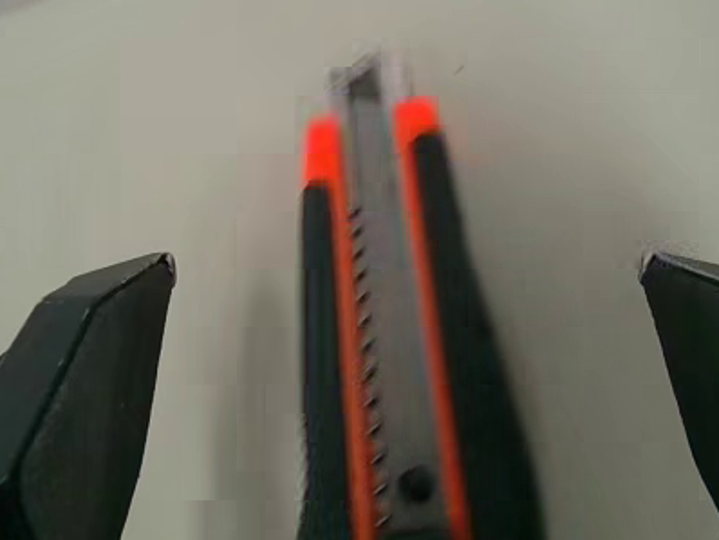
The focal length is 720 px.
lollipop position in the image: Not found.
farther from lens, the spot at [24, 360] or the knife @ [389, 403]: The knife @ [389, 403].
